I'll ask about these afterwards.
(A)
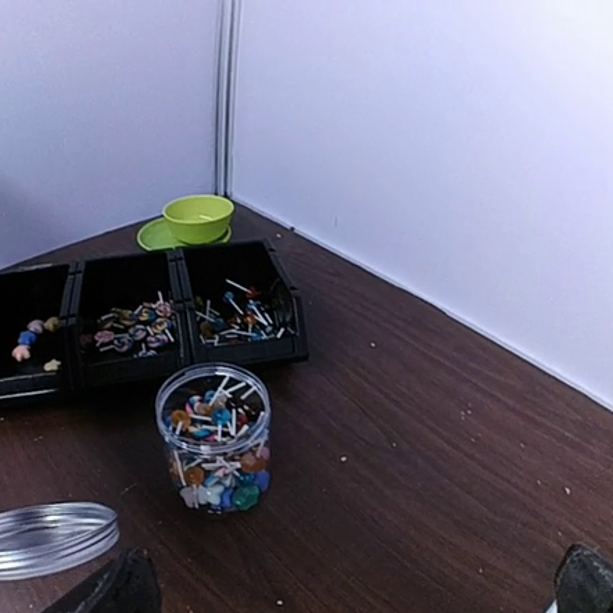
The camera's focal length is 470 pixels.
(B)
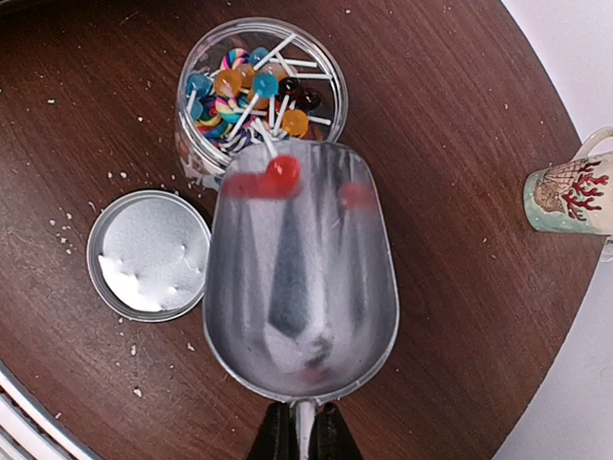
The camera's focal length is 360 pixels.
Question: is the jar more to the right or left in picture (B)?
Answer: Left.

